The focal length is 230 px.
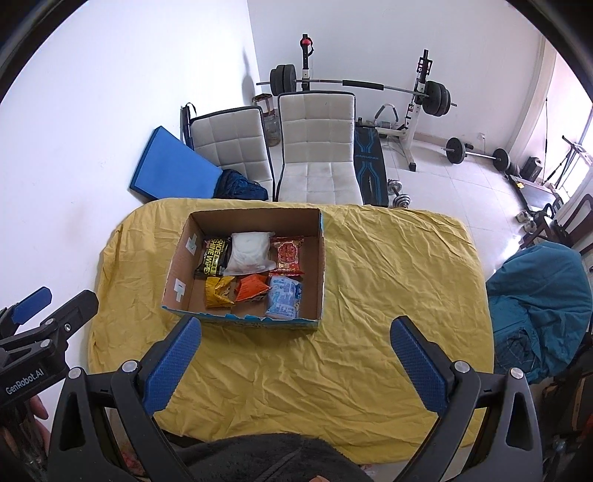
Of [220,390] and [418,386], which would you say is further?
[220,390]

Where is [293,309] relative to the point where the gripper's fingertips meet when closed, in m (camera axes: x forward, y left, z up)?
(0.367, 0.004, -0.090)

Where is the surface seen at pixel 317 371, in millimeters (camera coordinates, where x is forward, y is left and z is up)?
(451, -49, -262)

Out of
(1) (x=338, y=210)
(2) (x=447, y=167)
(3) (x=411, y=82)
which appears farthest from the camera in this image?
(2) (x=447, y=167)

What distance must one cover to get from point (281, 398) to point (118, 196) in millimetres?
832

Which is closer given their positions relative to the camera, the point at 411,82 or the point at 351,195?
the point at 351,195

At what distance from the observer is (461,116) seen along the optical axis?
170.9 cm

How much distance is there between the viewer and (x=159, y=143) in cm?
74.8

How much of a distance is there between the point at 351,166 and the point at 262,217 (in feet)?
2.94

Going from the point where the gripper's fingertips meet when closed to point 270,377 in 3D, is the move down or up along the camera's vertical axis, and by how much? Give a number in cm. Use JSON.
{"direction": "down", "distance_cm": 24.1}

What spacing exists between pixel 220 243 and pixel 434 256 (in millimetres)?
610

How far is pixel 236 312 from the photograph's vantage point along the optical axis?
0.53 metres

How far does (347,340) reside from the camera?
1.581ft

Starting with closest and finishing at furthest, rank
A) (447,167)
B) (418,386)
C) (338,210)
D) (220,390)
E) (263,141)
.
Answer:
(418,386) → (220,390) → (338,210) → (263,141) → (447,167)

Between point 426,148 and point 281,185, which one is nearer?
point 281,185

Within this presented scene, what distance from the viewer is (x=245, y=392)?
0.43 meters

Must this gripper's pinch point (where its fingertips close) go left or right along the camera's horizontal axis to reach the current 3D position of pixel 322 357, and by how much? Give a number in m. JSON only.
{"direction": "right", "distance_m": 0.059}

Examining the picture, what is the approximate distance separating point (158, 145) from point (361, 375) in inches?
41.22

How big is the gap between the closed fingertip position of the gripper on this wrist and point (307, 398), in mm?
406

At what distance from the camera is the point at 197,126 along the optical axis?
3.122 ft

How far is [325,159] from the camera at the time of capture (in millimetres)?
1265

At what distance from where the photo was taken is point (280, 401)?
0.42m

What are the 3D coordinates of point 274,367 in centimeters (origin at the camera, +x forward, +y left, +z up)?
(46.1, 4.6, -25.7)

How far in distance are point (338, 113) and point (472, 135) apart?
2.21 meters

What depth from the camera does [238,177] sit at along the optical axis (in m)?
1.14

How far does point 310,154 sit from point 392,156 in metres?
1.19

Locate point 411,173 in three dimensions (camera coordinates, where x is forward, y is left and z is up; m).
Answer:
(1.829, -1.073, 0.721)
